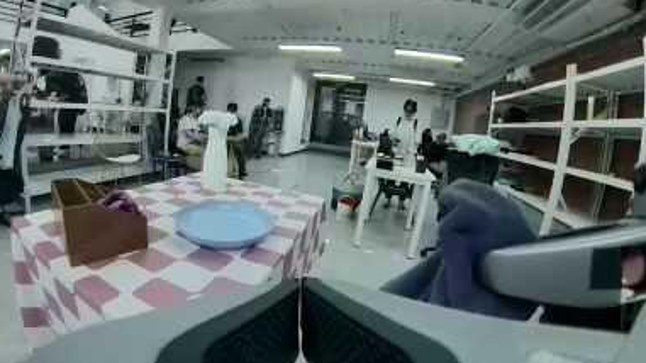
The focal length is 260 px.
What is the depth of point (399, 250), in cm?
233.0
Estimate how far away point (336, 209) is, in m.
3.200
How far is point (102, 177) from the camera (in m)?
2.621
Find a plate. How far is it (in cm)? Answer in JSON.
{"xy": [212, 226], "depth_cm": 62.0}
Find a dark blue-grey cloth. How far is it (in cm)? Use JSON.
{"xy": [480, 219], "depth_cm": 12.8}
